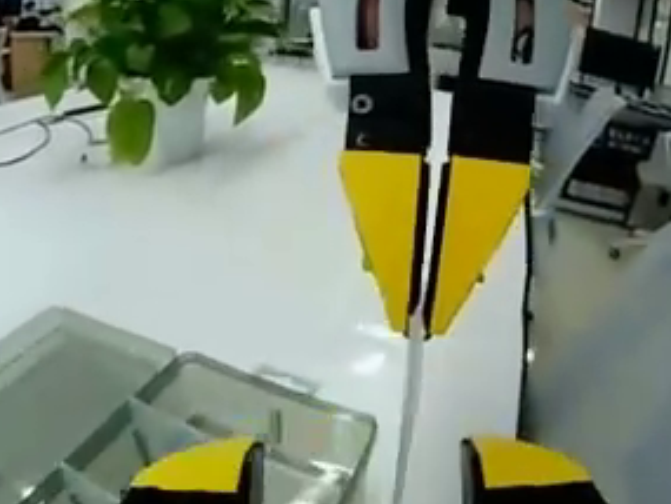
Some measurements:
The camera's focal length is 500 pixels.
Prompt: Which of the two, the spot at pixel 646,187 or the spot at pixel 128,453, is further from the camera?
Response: The spot at pixel 646,187.

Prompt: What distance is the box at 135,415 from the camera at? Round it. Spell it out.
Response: Twenty-three centimetres.

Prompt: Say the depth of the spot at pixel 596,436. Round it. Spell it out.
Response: Twenty-four centimetres.

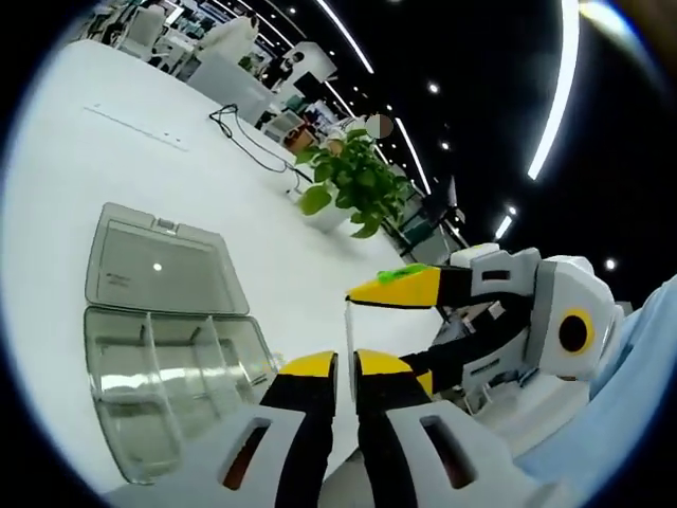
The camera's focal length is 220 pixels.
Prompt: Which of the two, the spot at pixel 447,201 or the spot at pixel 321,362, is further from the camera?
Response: The spot at pixel 447,201.

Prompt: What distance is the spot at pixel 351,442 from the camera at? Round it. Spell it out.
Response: Twenty-one centimetres.

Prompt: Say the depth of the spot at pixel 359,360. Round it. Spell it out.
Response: Nine centimetres.

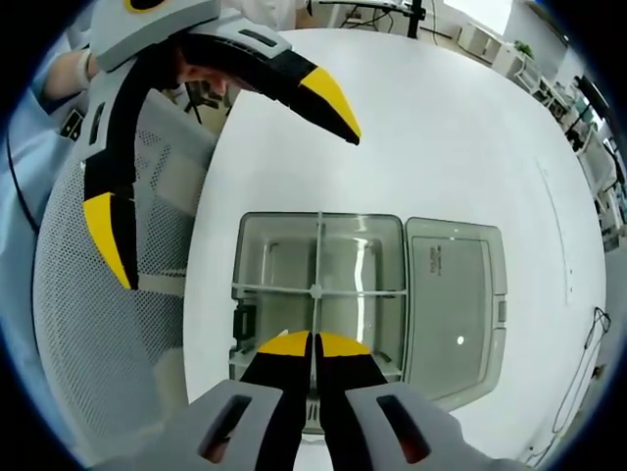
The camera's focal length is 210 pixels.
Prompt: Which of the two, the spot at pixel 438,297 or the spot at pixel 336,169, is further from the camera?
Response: The spot at pixel 336,169.

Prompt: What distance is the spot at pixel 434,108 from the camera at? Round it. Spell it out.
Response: Twenty-three centimetres.

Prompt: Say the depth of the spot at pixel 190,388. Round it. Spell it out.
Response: Fifteen centimetres.

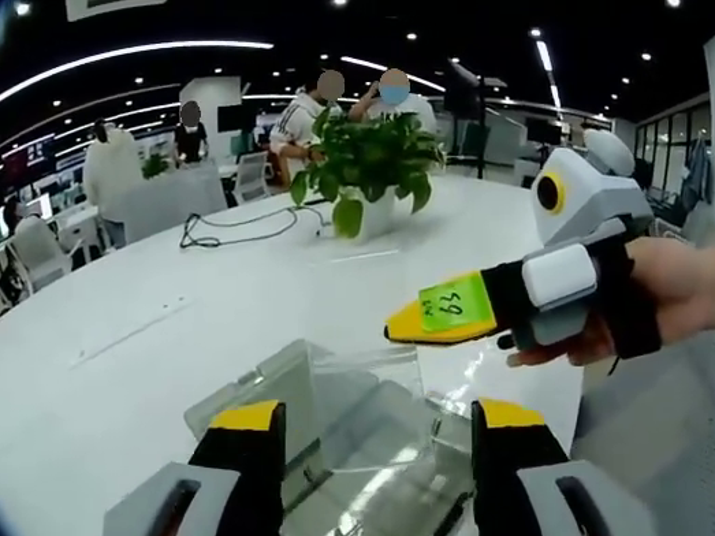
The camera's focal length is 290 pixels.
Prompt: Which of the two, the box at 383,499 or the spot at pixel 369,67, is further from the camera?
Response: The spot at pixel 369,67.

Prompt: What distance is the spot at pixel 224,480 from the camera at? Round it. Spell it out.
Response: Six centimetres.

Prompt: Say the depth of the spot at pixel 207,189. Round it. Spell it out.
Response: One hundred five centimetres.

